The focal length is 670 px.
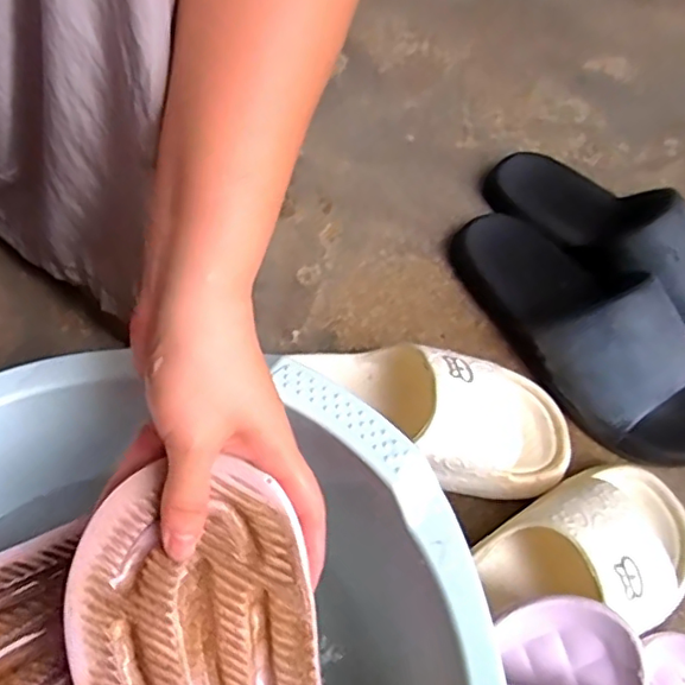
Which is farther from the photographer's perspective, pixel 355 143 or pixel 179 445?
pixel 355 143

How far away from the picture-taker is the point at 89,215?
16.36 inches

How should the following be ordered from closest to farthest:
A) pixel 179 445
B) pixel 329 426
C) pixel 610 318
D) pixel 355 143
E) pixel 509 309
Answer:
pixel 179 445 → pixel 329 426 → pixel 610 318 → pixel 509 309 → pixel 355 143

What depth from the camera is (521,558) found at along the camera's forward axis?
44.9cm

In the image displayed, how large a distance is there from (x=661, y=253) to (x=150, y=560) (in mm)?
466

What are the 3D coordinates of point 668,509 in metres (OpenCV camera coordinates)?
(0.232, 0.120, 0.493)

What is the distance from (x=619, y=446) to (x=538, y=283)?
147 millimetres

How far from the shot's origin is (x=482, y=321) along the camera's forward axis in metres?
0.588

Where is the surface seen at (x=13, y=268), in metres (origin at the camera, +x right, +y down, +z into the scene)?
(-0.282, -0.063, 0.559)

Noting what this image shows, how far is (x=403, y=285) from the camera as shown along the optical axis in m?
0.595

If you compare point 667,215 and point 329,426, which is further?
point 667,215

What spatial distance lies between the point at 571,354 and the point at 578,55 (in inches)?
17.58

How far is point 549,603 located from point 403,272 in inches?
12.15

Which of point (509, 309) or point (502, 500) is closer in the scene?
point (502, 500)

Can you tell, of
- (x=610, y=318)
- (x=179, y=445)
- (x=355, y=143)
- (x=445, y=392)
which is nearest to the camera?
(x=179, y=445)

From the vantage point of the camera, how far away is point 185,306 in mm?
277

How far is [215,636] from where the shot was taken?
30.3cm

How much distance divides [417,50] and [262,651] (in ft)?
2.192

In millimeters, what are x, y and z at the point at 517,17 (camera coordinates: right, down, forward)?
(207, -388, 835)

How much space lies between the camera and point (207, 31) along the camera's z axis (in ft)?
0.986

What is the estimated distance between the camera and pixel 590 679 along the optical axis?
38.6 cm

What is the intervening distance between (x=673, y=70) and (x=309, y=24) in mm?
686

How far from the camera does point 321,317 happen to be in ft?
1.885
